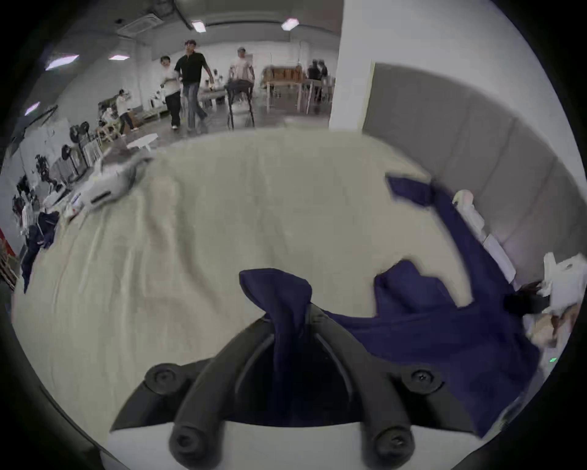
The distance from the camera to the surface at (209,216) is 28 centimetres.
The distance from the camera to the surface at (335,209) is 32 centimetres.
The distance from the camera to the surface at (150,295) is 17 centimetres.
